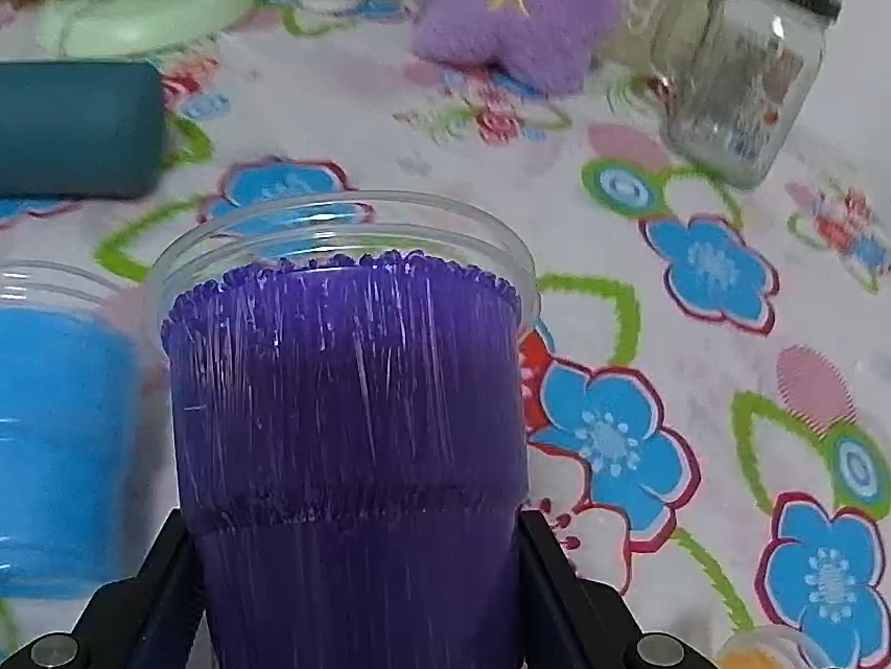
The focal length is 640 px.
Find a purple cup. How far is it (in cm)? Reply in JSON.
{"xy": [350, 483], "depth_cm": 8.7}
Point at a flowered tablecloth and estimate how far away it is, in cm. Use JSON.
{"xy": [695, 316], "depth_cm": 26.9}
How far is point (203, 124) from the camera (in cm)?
33.0
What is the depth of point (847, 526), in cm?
20.5
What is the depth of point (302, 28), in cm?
42.0
